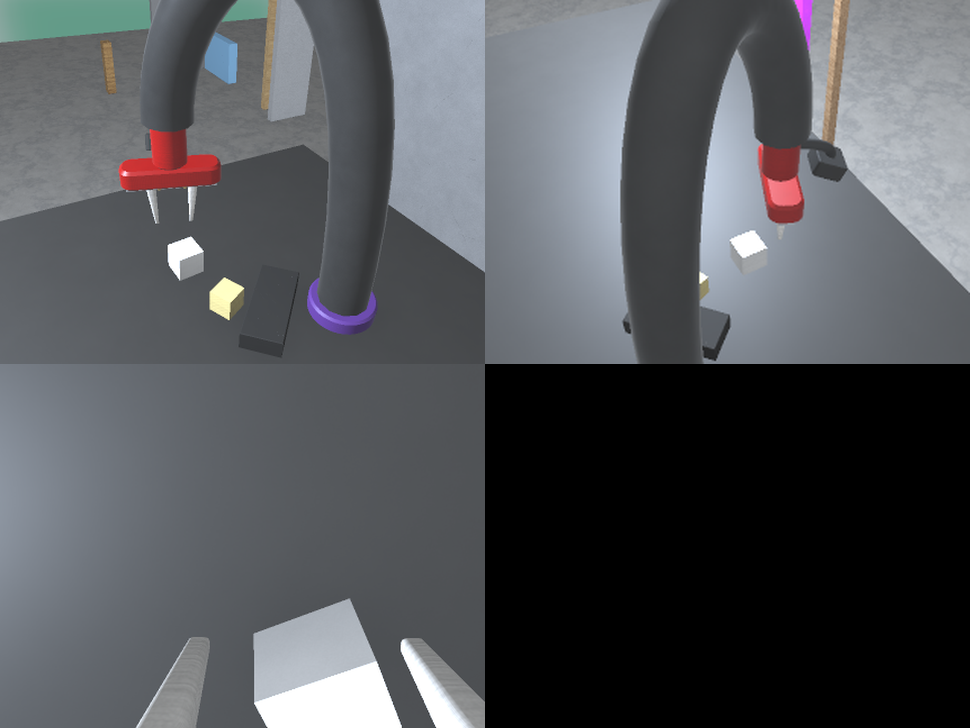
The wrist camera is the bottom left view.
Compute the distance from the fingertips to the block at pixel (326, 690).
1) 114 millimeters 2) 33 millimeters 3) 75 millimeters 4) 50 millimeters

2

